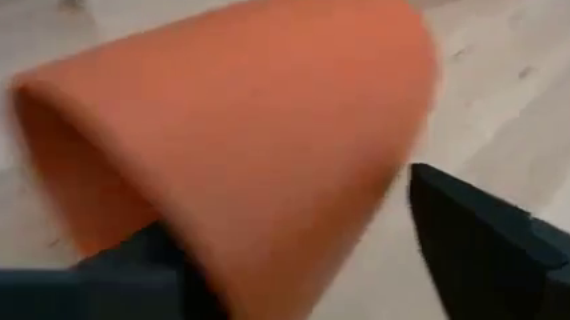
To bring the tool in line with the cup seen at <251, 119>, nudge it left.
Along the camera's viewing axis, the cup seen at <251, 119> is 8 centimeters out.
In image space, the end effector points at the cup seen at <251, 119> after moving up.
